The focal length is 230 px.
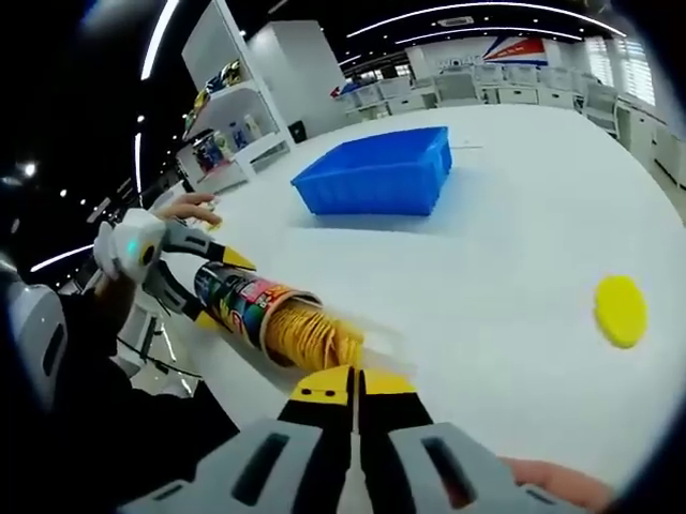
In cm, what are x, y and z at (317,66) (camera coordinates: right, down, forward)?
(-52.4, -271.9, 233.3)

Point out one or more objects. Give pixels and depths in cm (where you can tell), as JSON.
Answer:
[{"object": "blue box", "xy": [375, 176], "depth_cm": 26.5}, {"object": "table", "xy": [516, 245], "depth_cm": 18.8}, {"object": "can", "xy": [230, 295], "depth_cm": 19.0}, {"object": "yellow lid", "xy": [620, 311]}, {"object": "clear tray", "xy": [375, 343]}]

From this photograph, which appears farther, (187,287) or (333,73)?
(333,73)

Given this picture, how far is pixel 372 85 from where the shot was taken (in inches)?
79.65

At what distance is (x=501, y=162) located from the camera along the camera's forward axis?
30.9cm

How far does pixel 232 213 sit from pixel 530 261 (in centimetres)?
79.4

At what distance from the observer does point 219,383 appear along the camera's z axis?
7.71 inches

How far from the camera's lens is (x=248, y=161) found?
100.9cm

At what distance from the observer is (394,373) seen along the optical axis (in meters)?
0.153

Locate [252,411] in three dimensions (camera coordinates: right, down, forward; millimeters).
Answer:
(-96, 146, 161)

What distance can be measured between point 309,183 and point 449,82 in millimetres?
2236

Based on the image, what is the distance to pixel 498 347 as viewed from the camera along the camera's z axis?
0.132 meters

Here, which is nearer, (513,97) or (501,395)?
(501,395)

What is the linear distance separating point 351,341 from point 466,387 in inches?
3.48

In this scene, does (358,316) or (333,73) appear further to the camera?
(333,73)

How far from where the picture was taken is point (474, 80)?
4.558 ft

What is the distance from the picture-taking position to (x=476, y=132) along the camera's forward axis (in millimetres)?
452

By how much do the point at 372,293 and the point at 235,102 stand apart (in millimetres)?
1448
